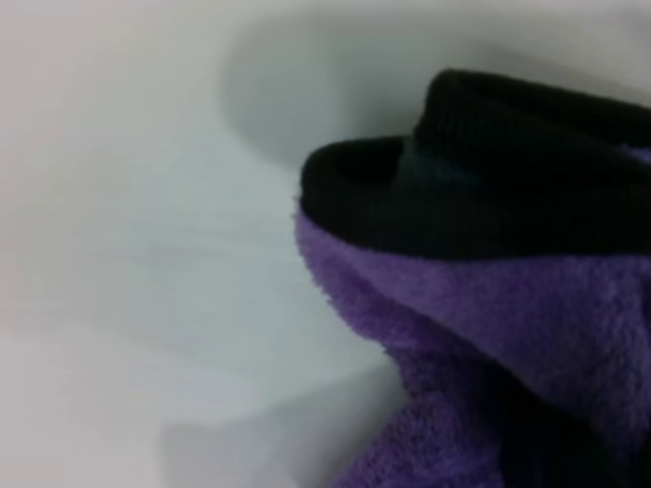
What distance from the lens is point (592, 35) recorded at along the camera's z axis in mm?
126

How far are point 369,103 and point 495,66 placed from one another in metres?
0.026

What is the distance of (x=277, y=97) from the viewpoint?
125 millimetres

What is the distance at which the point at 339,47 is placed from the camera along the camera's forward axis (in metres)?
0.124

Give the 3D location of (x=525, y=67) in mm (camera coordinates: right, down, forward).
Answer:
(41, -37, 126)

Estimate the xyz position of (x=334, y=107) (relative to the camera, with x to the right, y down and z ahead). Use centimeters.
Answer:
(0.3, -2.9, 12.5)

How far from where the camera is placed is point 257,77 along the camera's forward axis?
12.4 centimetres

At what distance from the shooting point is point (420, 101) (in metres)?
0.125

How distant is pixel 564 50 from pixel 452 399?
0.073 metres

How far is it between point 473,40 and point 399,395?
0.076 metres

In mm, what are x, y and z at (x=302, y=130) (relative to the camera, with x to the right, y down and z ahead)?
(-4, -24, 126)

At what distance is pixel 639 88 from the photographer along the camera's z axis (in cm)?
12.7

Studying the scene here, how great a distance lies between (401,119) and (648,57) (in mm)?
52

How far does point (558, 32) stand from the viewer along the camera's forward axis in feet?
0.411

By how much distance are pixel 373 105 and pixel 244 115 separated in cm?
2.6

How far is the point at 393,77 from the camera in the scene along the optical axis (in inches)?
4.92

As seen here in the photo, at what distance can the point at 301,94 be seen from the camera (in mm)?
125
